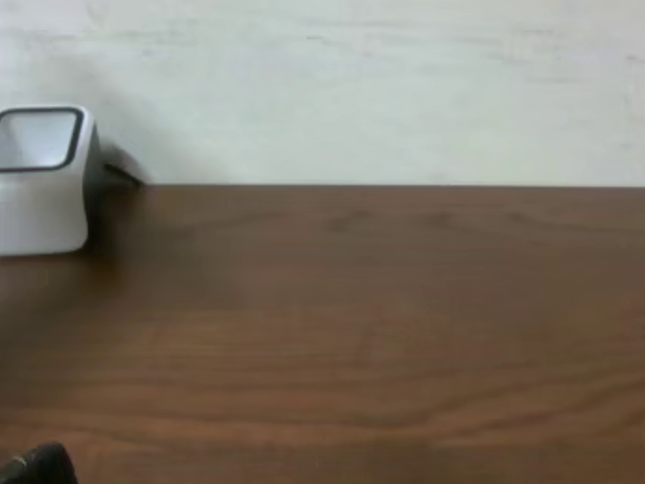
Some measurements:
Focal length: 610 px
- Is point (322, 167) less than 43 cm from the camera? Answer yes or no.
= No
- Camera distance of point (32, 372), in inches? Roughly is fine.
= 15
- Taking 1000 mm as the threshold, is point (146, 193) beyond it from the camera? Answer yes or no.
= No
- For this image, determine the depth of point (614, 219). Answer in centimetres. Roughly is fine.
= 54
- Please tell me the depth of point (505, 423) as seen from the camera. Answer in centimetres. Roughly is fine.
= 32
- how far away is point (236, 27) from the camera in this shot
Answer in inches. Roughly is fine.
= 22
